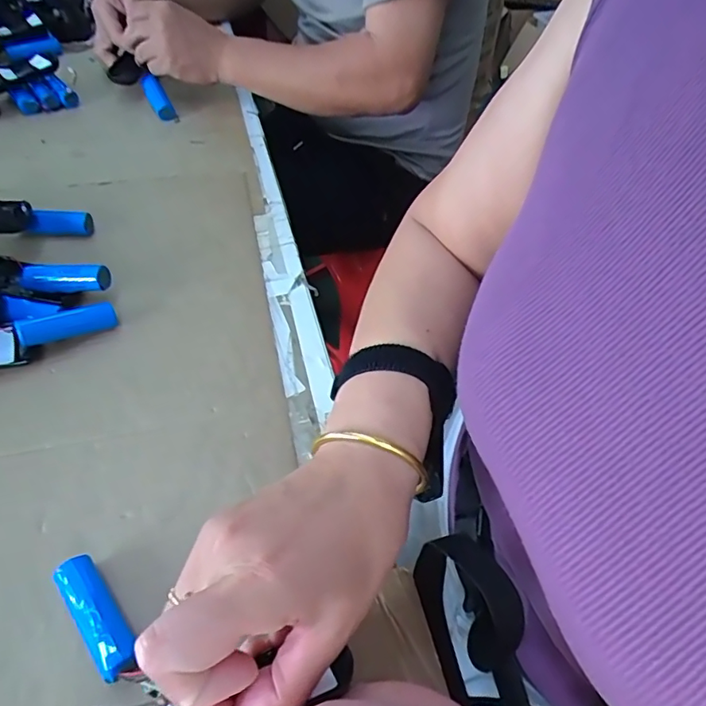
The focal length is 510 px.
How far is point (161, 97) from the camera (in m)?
0.667
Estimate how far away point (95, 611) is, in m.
0.285
